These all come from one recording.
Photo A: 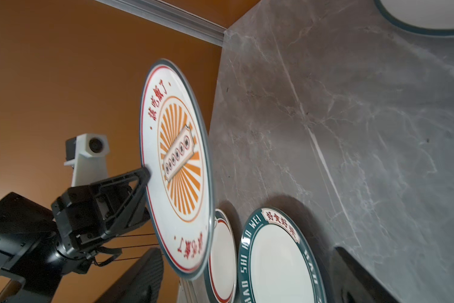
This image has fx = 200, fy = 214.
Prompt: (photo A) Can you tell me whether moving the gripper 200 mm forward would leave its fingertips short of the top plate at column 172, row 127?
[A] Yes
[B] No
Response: B

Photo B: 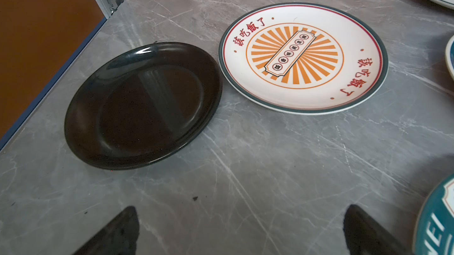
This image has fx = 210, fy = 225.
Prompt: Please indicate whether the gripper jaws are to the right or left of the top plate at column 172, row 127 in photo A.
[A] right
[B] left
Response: A

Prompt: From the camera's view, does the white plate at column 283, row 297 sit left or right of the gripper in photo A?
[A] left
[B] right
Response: B

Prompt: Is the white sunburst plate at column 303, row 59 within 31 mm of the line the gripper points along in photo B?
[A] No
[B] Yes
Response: A

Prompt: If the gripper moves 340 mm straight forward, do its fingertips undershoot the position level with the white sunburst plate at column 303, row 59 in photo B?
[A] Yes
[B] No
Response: B

